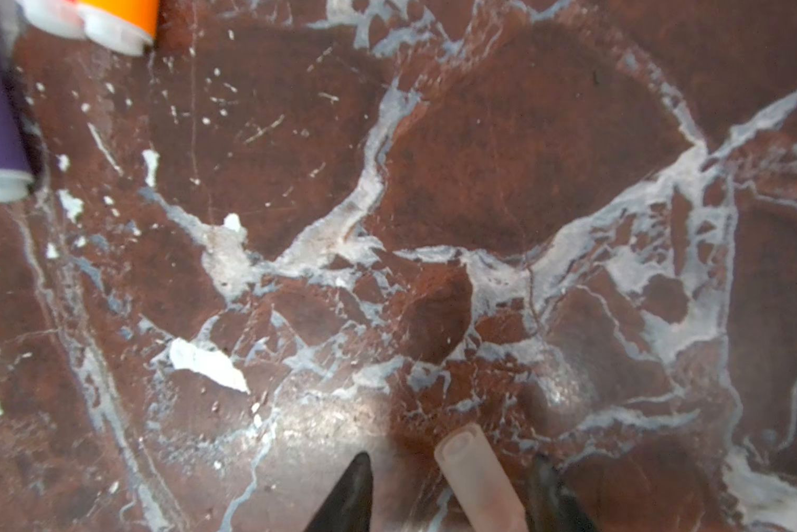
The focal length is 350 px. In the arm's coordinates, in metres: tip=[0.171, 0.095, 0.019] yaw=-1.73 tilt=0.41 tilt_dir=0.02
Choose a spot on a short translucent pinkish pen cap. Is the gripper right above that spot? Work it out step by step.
Short translucent pinkish pen cap: pixel (464, 456)
Where the gripper would land: (445, 442)
Offset right in the image ≈ 0.007 m
Offset up in the image ≈ -0.003 m
Image right, in the arm's axes = (cos(yaw), sin(yaw)) = (cos(-1.73), sin(-1.73)) = (-0.159, -0.987)
Image up, in the arm's axes = (-sin(yaw), cos(yaw)) = (0.987, -0.159)
Move = offset right · image right + offset up · image up = 0.007 · (-0.159, -0.987) + (-0.003) · (0.987, -0.159) = (-0.004, -0.006) m
New position = tip + move = (0.171, 0.095) + (-0.004, -0.006) = (0.167, 0.089) m
Length of the move = √((-0.004)² + (-0.006)²) = 0.007 m
Lined up (within 0.02 m)? 0.007 < 0.02, so yes
